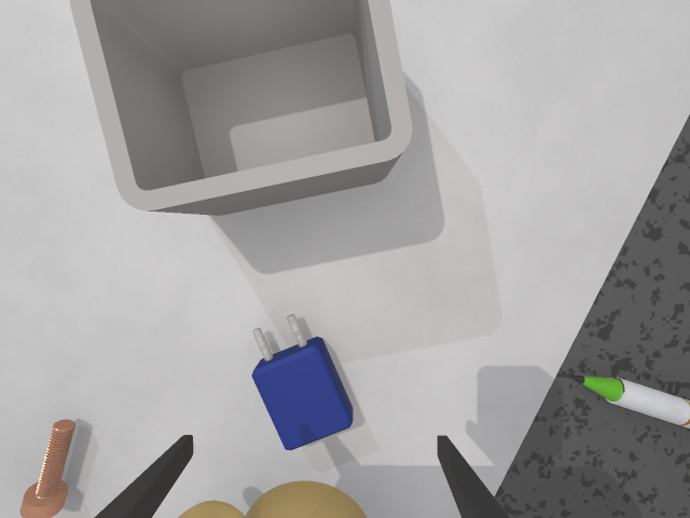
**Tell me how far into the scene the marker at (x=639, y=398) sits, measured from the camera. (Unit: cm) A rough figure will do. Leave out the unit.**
18

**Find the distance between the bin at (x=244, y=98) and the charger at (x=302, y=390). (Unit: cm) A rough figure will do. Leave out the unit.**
15

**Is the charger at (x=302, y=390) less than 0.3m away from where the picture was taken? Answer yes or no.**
Yes

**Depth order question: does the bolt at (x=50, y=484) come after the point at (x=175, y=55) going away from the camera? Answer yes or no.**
Yes

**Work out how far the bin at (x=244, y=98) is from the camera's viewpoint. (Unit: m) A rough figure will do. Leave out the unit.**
0.18

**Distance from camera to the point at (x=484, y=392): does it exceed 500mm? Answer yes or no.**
No

